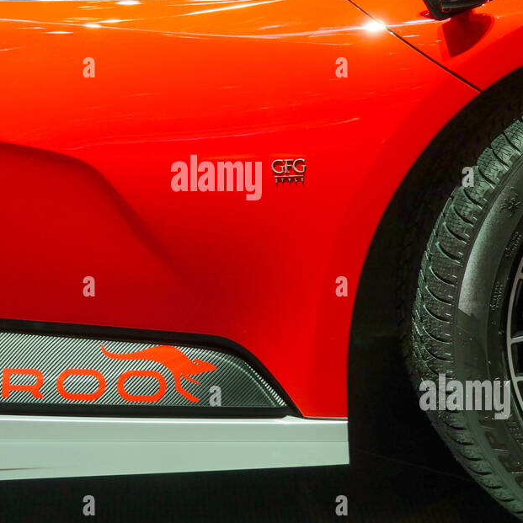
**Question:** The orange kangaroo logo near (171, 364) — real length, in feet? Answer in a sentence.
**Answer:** I'd guess 0.5 ft.

